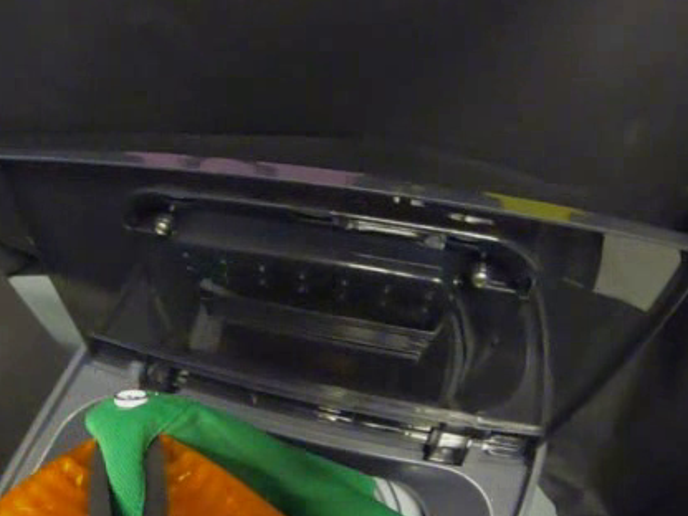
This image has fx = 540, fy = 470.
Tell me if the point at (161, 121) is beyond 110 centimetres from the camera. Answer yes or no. no
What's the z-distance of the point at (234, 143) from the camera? The estimated depth of the point at (234, 143) from the camera is 75.5 centimetres.
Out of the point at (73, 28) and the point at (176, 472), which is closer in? Weighing the point at (73, 28) against the point at (176, 472) for camera distance, the nearer is the point at (176, 472).
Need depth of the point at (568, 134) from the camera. The range from the camera to the point at (568, 134) is 70.1 centimetres.
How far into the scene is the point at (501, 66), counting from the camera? The depth of the point at (501, 66) is 62.5 centimetres.
